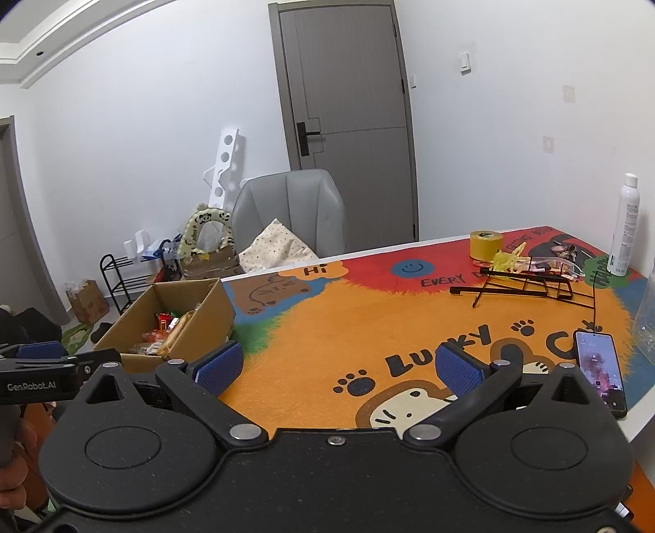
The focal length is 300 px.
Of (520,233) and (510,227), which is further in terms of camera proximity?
(510,227)

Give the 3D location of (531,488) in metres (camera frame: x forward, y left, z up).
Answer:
(0.035, -0.034, -0.037)

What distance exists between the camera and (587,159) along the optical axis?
1.972 feet

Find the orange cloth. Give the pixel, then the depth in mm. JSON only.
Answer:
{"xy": [369, 327], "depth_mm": 485}

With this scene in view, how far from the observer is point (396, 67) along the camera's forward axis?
68.71 inches

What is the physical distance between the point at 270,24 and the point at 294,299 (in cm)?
197.8

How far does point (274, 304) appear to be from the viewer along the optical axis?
0.590 metres

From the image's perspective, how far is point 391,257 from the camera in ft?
2.342

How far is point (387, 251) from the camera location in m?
0.752

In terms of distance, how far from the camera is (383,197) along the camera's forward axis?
2.141 meters

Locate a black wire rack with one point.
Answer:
(527, 287)

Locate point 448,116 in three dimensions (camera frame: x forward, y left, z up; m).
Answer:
(1.390, -0.591, 0.814)

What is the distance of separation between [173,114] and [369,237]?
5.554ft

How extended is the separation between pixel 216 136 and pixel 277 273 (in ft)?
5.137

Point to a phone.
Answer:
(601, 373)

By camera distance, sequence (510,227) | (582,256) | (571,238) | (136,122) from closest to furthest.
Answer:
(582,256)
(571,238)
(510,227)
(136,122)

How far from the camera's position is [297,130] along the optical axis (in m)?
1.871

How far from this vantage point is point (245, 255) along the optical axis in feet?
3.841

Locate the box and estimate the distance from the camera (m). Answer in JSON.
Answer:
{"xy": [196, 323], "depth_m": 0.385}

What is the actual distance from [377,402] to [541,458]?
328mm

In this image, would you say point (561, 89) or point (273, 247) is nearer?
point (561, 89)
